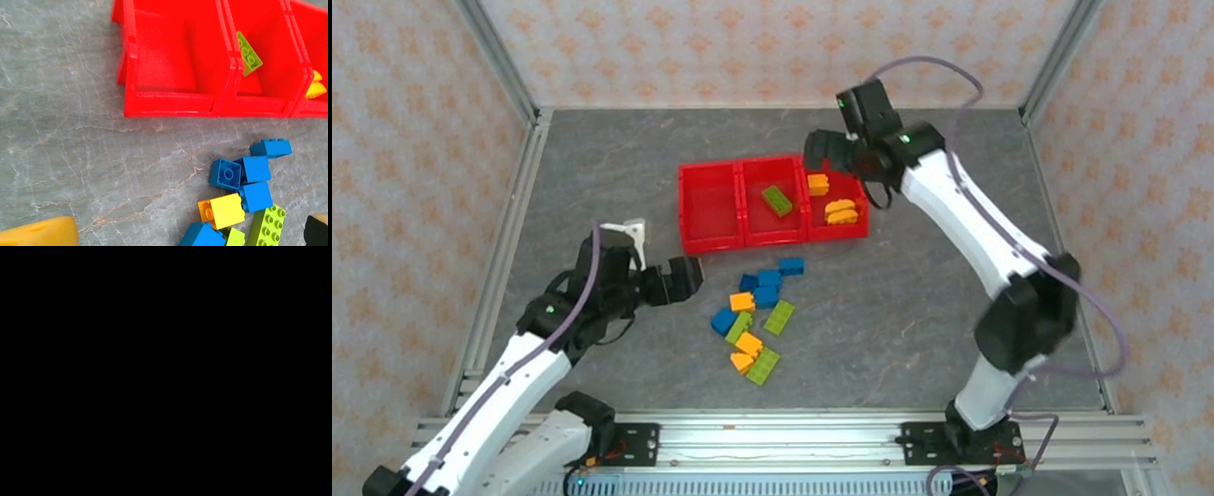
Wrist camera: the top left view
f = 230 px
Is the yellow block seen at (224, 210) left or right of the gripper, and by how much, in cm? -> 3.9 centimeters right
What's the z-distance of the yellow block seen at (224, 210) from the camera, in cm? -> 25.6 centimeters
